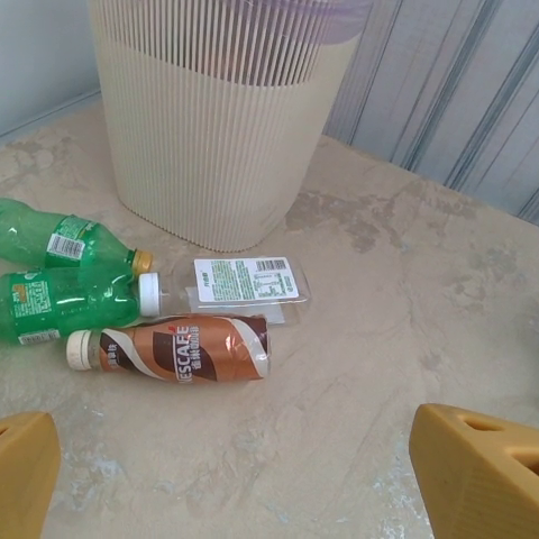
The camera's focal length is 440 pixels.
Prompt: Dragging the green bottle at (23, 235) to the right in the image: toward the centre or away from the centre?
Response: Toward the centre

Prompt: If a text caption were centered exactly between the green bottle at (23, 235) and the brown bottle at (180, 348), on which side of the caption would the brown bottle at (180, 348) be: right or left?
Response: Right

